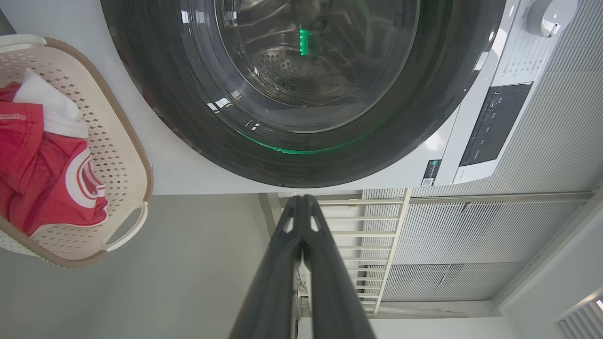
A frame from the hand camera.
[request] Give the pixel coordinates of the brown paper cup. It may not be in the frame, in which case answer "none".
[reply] none
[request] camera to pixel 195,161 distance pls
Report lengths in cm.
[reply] That's 45.2 centimetres.
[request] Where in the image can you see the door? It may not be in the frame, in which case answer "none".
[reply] 302,94
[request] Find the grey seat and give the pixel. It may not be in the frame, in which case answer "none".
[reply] none
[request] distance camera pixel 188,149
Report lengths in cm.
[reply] Close to 43.7 centimetres.
